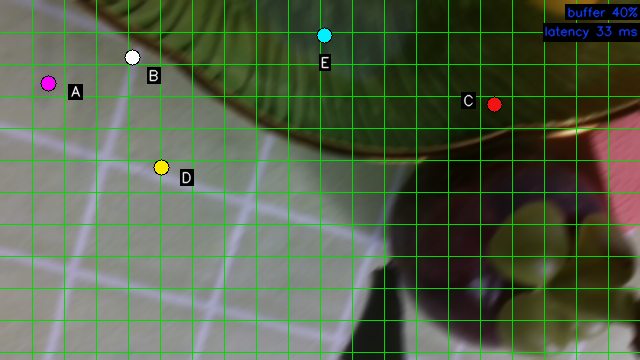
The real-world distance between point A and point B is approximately 2.7 cm.
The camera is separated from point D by 16.2 cm.
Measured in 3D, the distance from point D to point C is 10.8 cm.
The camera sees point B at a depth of 15.6 cm.
